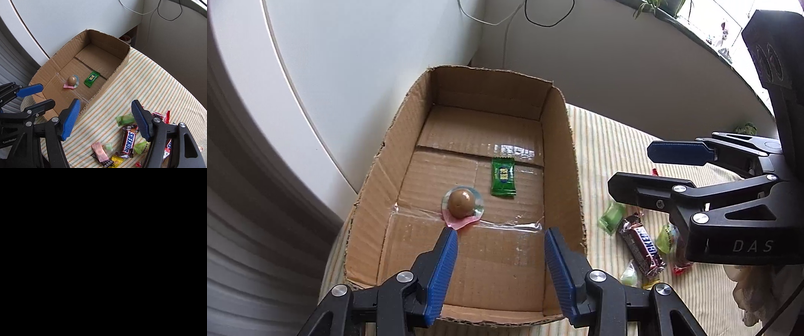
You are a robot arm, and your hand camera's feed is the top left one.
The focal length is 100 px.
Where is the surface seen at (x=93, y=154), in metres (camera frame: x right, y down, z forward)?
(-0.024, 0.164, 0.176)

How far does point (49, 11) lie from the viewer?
0.540ft

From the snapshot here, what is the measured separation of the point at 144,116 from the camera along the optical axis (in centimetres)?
8.1

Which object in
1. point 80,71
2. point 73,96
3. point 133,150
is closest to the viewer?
point 133,150

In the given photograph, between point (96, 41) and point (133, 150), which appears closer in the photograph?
point (133, 150)

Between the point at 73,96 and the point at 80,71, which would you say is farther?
the point at 80,71

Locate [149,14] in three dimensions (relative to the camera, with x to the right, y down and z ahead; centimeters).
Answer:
(28.0, -41.5, 40.5)

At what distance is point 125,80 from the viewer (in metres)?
0.242

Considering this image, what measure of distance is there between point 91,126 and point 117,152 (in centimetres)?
8.5

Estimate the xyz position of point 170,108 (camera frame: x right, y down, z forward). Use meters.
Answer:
(0.168, 0.067, 0.193)

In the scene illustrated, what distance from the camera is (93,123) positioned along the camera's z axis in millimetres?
208

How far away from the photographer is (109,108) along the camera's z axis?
21.9 cm

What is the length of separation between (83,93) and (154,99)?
0.179m

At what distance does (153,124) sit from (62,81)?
0.250 meters

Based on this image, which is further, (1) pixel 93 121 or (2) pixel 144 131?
(1) pixel 93 121

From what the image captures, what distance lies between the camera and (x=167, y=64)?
585mm

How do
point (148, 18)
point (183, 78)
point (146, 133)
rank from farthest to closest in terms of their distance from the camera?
point (183, 78), point (148, 18), point (146, 133)

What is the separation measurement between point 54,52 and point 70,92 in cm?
15.1

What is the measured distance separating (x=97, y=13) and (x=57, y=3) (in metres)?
0.160

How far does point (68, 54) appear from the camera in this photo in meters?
0.266

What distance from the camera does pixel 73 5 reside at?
197 millimetres

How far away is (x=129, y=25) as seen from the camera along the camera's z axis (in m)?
0.459

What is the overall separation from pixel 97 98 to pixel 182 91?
0.237 m
